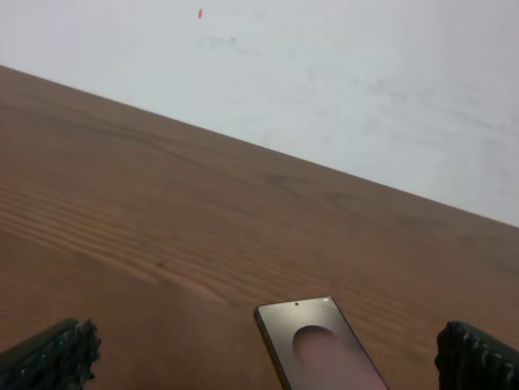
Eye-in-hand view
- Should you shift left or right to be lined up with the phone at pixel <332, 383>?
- Right
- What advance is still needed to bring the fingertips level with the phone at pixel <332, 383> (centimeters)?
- 11.6 cm
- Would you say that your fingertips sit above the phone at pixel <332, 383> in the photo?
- Yes
